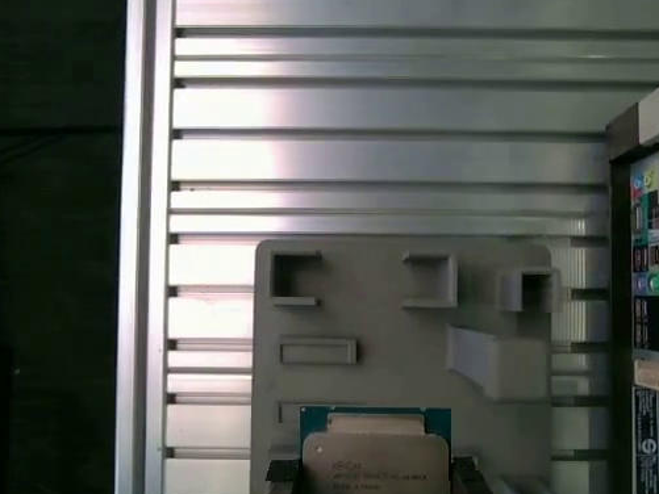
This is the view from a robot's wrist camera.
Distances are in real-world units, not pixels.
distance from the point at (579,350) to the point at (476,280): 9 cm.
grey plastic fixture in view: Yes.
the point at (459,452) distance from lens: 37 cm.
